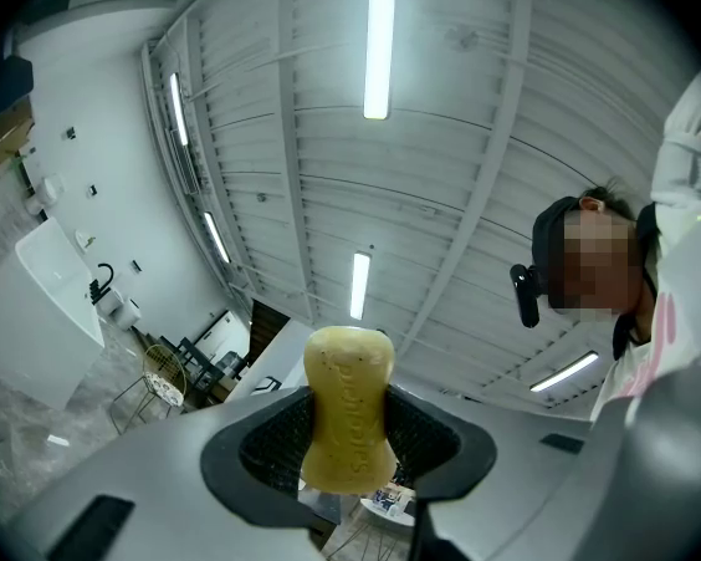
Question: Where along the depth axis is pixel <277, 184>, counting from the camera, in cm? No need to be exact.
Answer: 226 centimetres.

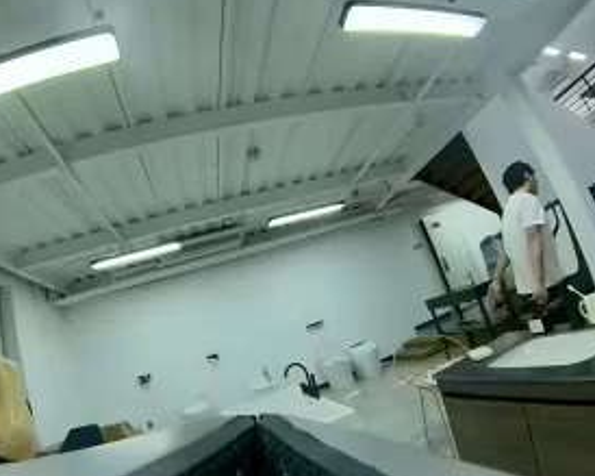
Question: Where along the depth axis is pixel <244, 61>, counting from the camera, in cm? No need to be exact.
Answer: 211 centimetres.

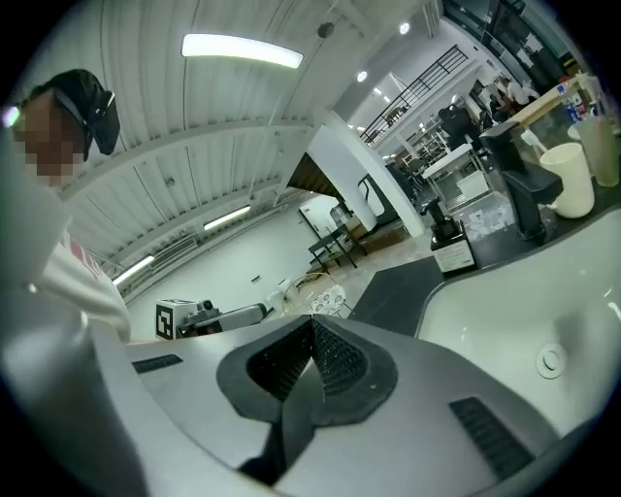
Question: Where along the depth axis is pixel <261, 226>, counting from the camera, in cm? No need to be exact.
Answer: 433 centimetres.

